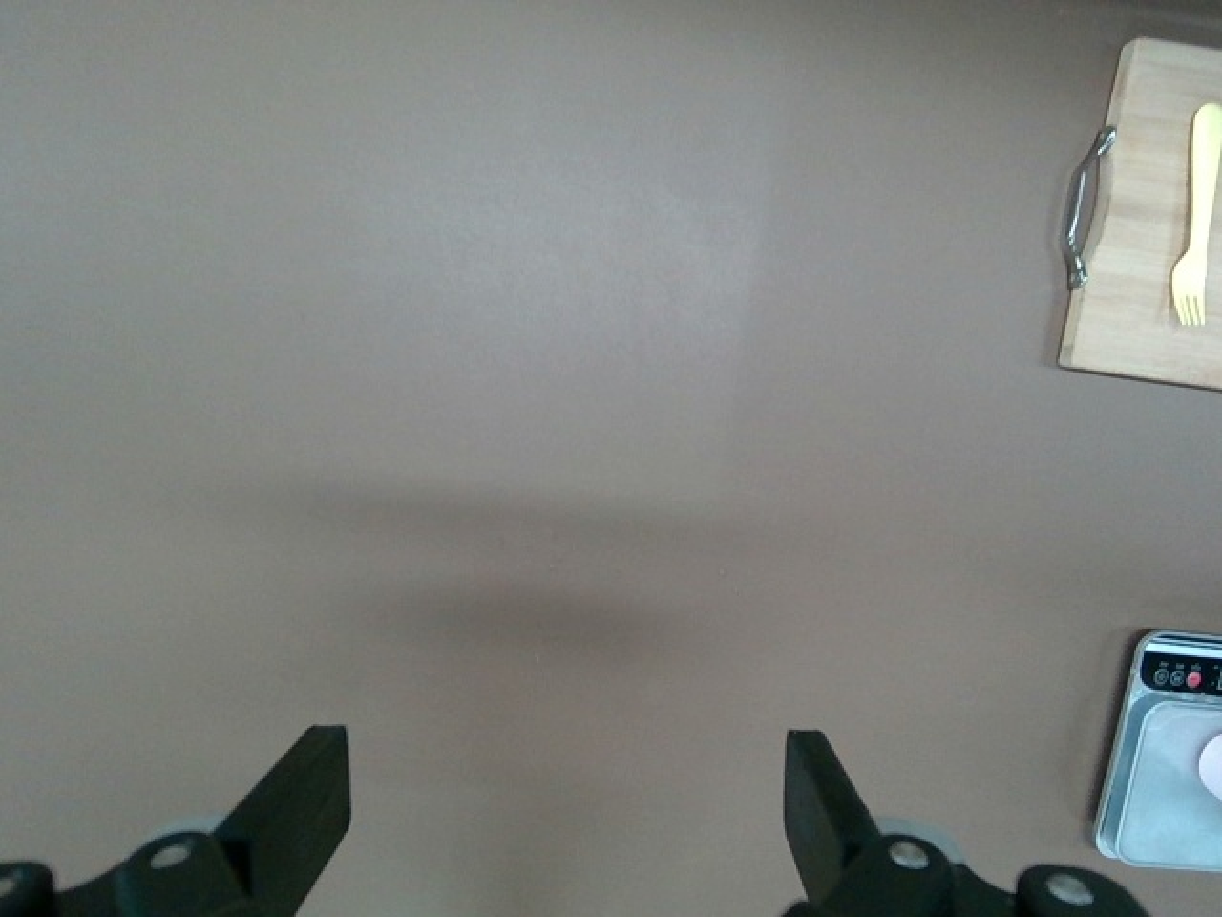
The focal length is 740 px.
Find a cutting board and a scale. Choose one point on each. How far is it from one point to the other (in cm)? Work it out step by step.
Cutting board: at (1146, 211), depth ≈ 55.4 cm
Scale: at (1161, 747), depth ≈ 59.5 cm
Difference across the image ≈ 42.3 cm
Depth difference = 59.5 − 55.4 = 4.1 cm
Straight-line distance = √(difference across the image² + depth difference²) = √(42.3² + 4.1²) = 42.5 cm
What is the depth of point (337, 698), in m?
0.567
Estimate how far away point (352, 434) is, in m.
0.538
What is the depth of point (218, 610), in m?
0.549
